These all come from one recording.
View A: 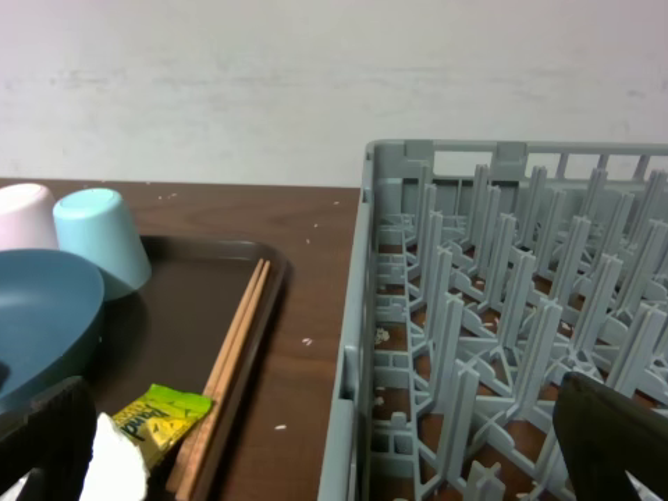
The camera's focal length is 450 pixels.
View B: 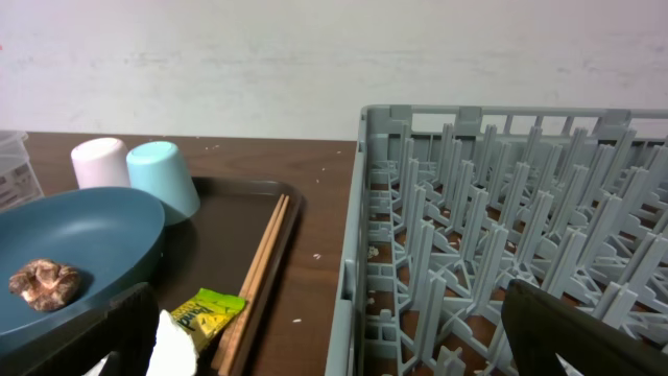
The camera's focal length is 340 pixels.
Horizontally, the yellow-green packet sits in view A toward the left.
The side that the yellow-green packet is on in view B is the left.
